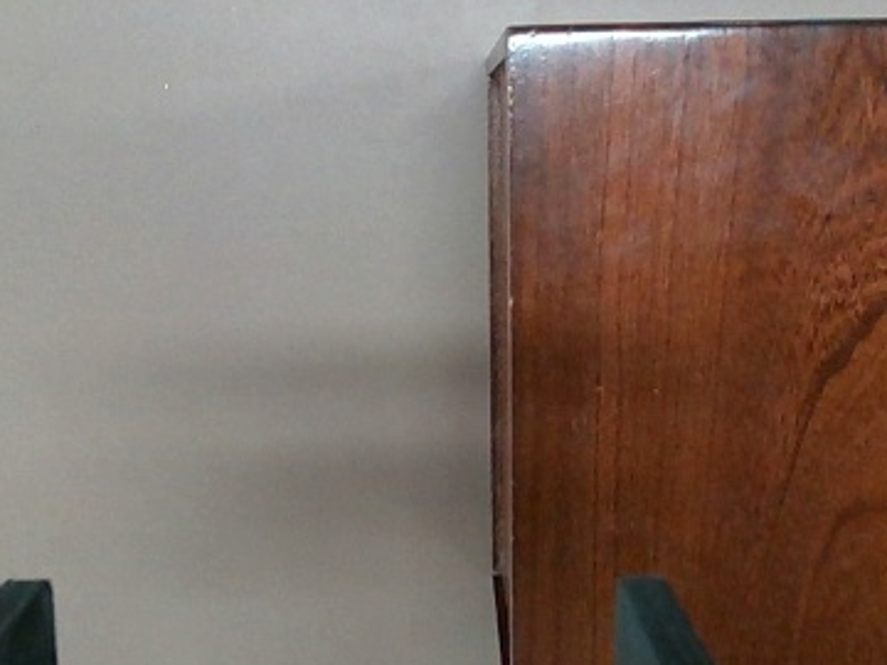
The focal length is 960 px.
Q1. For alignment with the block located at x=814, y=262, how should the TCP move across and up or down in its own frame? A rough figure will do.
A1. Right: 18 cm, then up: 4 cm

Q2. please estimate depth for the block located at x=814, y=262
A rough figure will do.
A2. 39 cm

